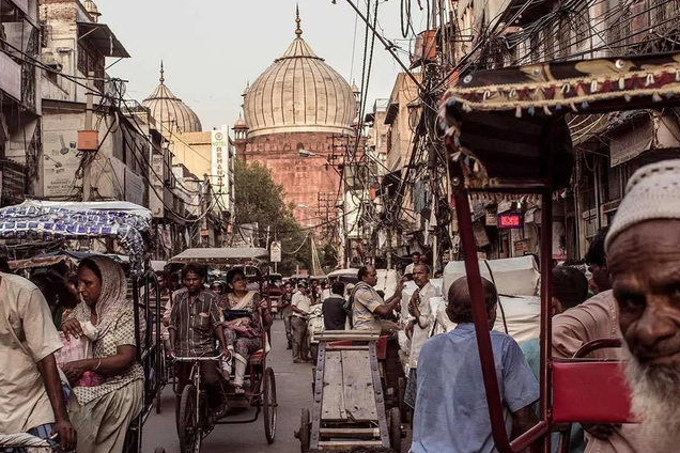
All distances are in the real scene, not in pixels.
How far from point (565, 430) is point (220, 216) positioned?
64.0 meters

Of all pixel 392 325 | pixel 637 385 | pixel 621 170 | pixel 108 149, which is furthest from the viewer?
pixel 108 149

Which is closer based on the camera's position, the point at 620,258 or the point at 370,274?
the point at 620,258

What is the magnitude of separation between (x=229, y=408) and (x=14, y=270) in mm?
3410

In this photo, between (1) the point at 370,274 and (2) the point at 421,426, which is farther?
(1) the point at 370,274

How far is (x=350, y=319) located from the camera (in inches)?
550

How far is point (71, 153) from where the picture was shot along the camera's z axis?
101 feet

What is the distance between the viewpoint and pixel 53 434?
471 centimetres

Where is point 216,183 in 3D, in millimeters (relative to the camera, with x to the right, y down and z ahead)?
(-8990, -3150, 68010)

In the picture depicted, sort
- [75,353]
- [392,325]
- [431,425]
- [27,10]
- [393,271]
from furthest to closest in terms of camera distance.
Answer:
[27,10], [393,271], [392,325], [75,353], [431,425]

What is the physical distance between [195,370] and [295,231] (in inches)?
2413

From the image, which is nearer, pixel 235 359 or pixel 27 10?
pixel 235 359

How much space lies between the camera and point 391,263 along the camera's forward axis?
42.5 metres

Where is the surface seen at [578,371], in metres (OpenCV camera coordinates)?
(0.88, 0.53, 3.43)

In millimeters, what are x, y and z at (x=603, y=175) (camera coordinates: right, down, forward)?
(4693, -903, 16749)

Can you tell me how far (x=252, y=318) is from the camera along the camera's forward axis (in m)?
11.2

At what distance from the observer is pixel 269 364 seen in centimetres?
1972

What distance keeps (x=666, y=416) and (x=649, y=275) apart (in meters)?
0.29

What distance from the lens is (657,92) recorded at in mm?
2627

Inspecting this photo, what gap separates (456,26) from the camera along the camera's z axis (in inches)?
999

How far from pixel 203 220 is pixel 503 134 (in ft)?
184

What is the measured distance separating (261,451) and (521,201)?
683cm

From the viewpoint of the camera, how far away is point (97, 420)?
5.73 meters
